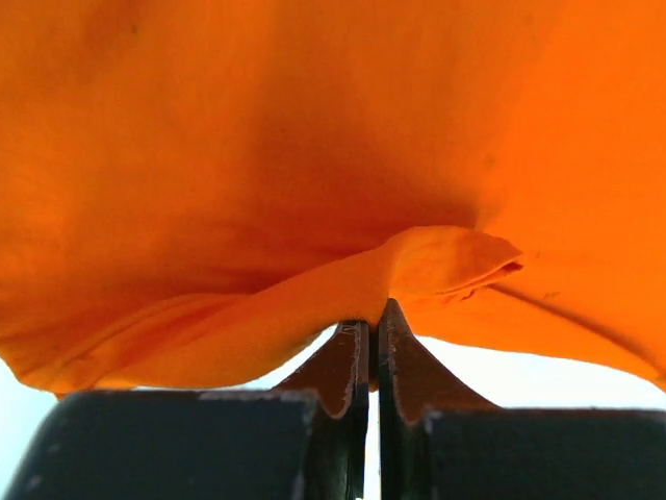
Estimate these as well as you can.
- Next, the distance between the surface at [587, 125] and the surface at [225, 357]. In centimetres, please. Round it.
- They're about 22 cm apart.
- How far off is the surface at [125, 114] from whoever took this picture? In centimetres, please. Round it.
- About 19 cm.
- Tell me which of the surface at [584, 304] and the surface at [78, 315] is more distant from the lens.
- The surface at [584, 304] is the farther one.
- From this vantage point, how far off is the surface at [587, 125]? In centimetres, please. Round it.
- Depth: 23 cm.
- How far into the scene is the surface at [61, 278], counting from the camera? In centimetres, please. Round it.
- 21 cm, roughly.
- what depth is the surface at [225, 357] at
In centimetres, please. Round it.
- Depth: 20 cm.
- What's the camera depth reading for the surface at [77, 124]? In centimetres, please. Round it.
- Close to 19 cm.
